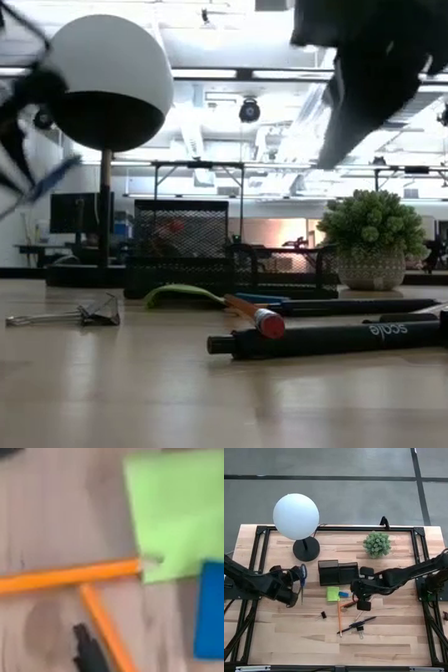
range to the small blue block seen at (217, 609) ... 24 cm
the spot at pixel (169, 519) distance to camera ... 25 cm
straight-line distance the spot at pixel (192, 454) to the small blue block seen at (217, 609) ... 8 cm
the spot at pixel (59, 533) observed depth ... 27 cm
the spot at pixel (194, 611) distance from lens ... 25 cm
